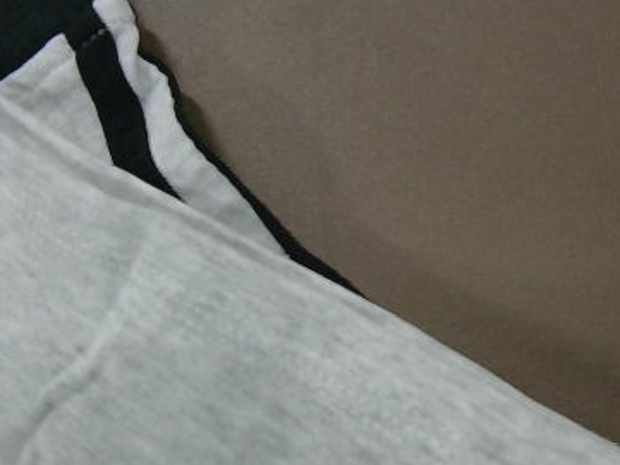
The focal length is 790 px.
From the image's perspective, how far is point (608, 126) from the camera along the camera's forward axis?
6.91 inches

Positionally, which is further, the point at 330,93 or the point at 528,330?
the point at 330,93

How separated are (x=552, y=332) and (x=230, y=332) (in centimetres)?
7.1

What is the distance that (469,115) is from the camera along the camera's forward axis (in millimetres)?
184

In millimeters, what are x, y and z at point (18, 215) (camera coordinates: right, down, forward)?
(-73, -4, 202)

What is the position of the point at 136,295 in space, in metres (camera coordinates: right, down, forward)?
(-0.041, 0.015, 0.188)

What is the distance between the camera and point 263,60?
19.9cm

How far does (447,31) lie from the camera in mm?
189

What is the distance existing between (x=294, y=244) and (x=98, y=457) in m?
0.07

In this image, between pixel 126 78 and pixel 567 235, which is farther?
pixel 126 78

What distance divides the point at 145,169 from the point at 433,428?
0.09 meters

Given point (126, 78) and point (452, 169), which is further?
point (126, 78)

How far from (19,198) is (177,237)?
0.148ft

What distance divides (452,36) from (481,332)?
70 mm

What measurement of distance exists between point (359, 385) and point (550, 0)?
99 mm

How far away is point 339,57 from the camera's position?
194 millimetres

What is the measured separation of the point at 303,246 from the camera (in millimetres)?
188

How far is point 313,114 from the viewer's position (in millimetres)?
193

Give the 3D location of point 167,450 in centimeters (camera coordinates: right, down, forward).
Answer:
(-3.2, 4.9, 18.0)

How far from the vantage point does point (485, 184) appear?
180mm

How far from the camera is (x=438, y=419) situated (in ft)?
0.53
